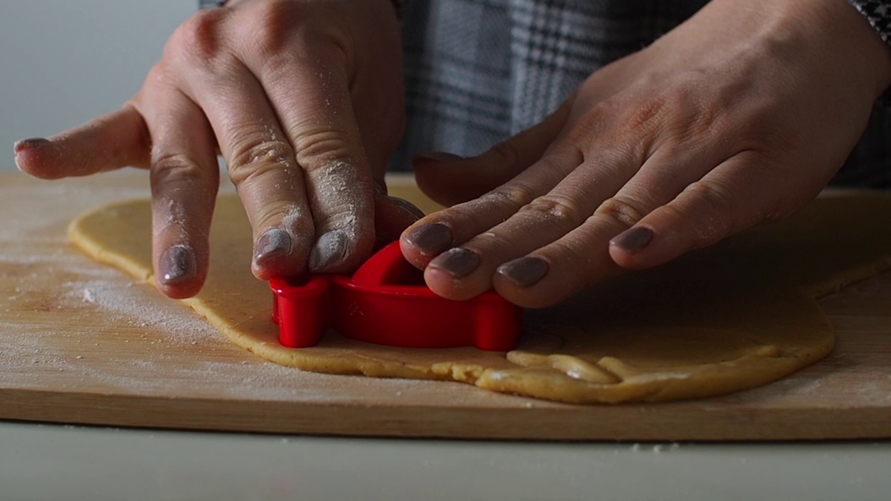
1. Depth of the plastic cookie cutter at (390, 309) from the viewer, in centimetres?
52.1 cm
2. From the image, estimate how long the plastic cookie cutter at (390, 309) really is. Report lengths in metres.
0.083 m
